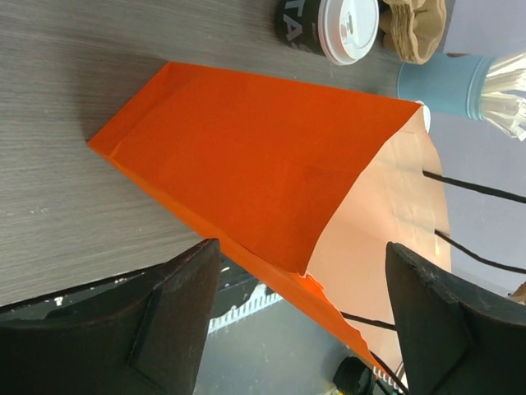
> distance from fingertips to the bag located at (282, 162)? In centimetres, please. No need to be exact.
6 centimetres
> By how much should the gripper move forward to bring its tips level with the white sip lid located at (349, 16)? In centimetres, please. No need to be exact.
30 centimetres
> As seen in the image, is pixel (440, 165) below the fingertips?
no
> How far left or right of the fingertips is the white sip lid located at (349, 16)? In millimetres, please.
47 millimetres to the right
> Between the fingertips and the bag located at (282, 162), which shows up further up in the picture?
the bag located at (282, 162)
